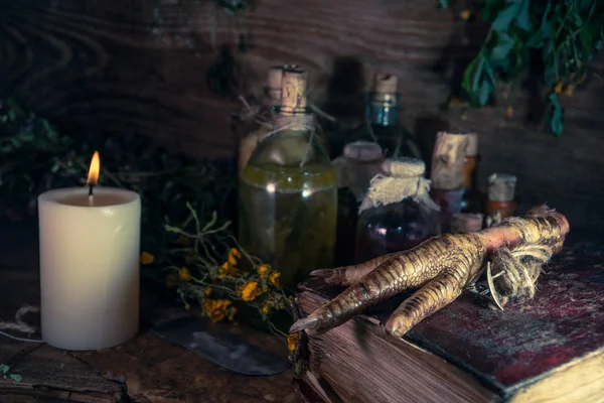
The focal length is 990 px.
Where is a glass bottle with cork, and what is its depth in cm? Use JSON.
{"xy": [289, 190], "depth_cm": 68.4}
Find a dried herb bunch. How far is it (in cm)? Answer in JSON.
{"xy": [218, 272], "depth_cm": 69.8}
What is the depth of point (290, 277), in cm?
69.7
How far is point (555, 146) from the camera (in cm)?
73.6
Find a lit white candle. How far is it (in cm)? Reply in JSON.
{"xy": [89, 264], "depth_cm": 63.8}
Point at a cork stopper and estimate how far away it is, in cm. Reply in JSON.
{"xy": [448, 160], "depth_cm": 70.3}
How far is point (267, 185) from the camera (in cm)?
68.9
